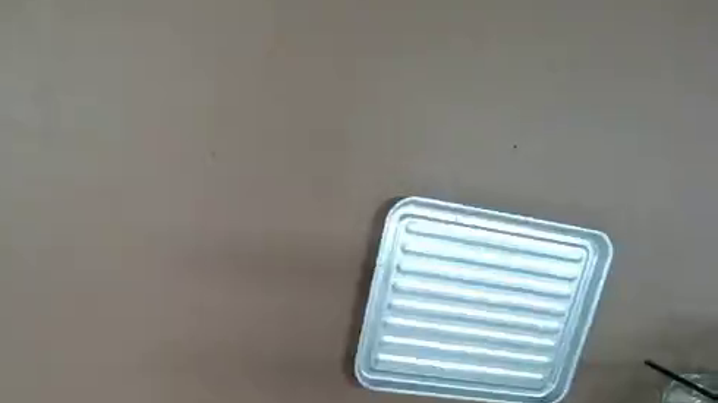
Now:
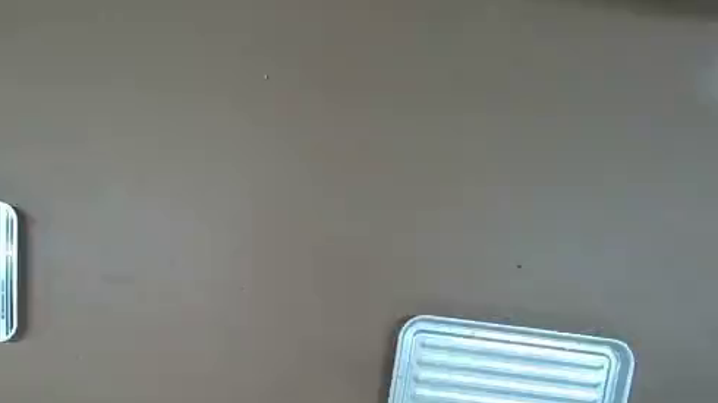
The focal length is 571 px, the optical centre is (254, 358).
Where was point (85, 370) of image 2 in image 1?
[19, 250]
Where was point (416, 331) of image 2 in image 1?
[403, 216]
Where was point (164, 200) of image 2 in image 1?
[116, 35]
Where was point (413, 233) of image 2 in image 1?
[408, 100]
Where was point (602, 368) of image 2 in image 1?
[580, 261]
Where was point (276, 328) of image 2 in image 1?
[249, 206]
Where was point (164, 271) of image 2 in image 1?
[116, 130]
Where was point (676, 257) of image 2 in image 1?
[665, 145]
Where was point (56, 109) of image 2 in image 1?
out of view
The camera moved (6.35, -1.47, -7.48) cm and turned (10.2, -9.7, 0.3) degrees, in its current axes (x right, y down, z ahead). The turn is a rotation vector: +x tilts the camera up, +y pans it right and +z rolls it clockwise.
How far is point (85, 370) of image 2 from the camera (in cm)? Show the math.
In image 1: (19, 250)
Lens distortion: small
Without the rotation = (19, 250) rotated by (-10.2, 9.7, -0.3) degrees = (128, 357)
Shift in x = 128 - 85 = 43 px
Pixels from centre = 128 - 254 = -126 px
Depth = (focal length * move right - pixels from centre * move ahead) / shift = (571 * 6.35 - (-126) * (-7.48)) / 43 = (3625.85 - 942.48) / 43 = 2683.37 / 43 = 62.4 cm
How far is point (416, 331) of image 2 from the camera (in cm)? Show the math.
In image 1: (403, 216)
Lens distortion: small
Without the rotation = (403, 216) rotated by (-10.2, 9.7, -0.3) degrees = (506, 314)
Shift in x = 506 - 416 = 90 px
Pixels from centre = 506 - 254 = 252 px
Depth = (focal length * move right - pixels from centre * move ahead) / shift = (571 * 6.35 - 252 * (-7.48)) / 90 = (3625.85 - (-1884.96)) / 90 = 5510.81 / 90 = 61.2 cm
